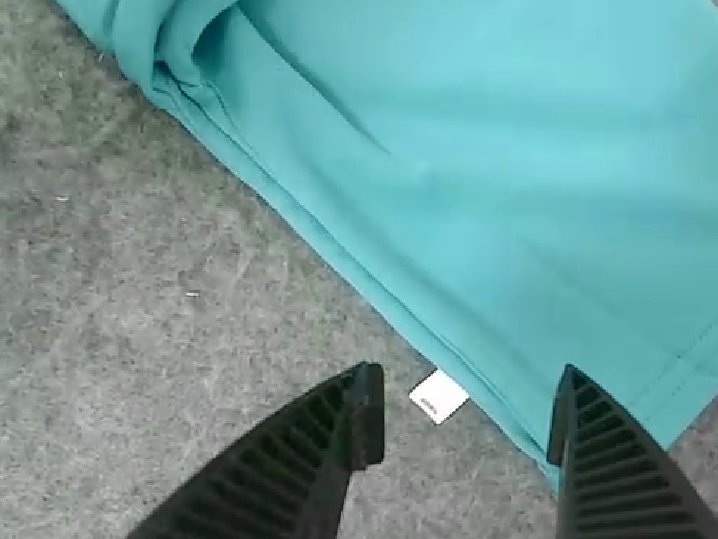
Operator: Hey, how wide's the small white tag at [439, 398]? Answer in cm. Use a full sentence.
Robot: The physical width of the small white tag at [439, 398] comes out to 1.4 cm.
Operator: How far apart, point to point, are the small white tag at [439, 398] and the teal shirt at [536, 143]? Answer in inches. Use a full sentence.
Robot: As the crow flies, the small white tag at [439, 398] to the teal shirt at [536, 143] is 3.5 in.
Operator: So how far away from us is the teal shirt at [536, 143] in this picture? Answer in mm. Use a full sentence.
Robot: The teal shirt at [536, 143] has a depth from the camera of 211 mm.
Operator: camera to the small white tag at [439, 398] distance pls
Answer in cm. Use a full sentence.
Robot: The estimated depth of the small white tag at [439, 398] from the camera is 22.0 cm.
